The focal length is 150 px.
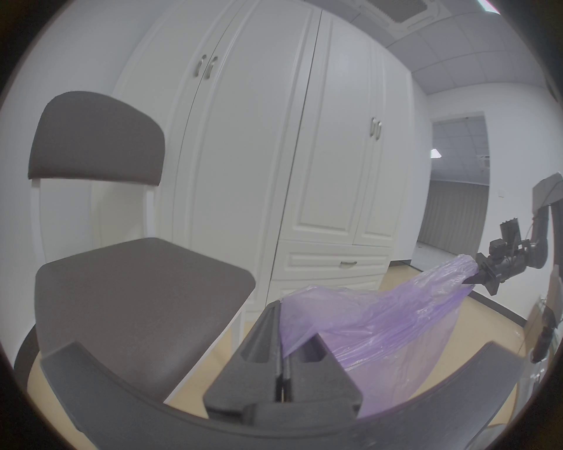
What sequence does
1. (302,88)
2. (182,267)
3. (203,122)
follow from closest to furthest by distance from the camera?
(182,267) < (203,122) < (302,88)

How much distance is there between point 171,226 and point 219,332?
1.470 ft

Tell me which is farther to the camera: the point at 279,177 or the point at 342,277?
the point at 342,277

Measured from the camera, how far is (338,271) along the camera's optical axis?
2.394 ft

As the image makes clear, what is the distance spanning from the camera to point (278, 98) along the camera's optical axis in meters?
0.464

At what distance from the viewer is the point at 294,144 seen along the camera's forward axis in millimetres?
527

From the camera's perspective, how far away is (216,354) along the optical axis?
1.477 ft

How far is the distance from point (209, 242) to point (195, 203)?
14.9cm

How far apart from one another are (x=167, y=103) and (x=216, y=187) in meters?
0.364

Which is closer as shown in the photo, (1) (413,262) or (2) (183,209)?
(2) (183,209)

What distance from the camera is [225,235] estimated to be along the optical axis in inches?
21.04

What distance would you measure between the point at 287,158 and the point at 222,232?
36.3 centimetres

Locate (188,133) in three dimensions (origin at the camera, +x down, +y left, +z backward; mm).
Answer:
(-310, 310, -413)

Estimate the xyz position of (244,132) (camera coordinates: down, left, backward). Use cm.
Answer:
(-32.2, 12.6, -46.7)

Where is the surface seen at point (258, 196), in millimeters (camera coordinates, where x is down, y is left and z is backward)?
(-104, 83, -536)

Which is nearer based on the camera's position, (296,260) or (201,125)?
(201,125)

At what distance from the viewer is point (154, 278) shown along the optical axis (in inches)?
8.23

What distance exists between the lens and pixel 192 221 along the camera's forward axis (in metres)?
0.489

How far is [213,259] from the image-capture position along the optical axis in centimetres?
34.4

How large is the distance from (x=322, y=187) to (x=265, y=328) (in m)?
0.601

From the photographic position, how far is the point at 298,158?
54.3 cm

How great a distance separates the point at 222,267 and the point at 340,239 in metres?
0.557

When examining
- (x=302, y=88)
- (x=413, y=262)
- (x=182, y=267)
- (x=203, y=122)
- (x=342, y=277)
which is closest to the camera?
(x=182, y=267)
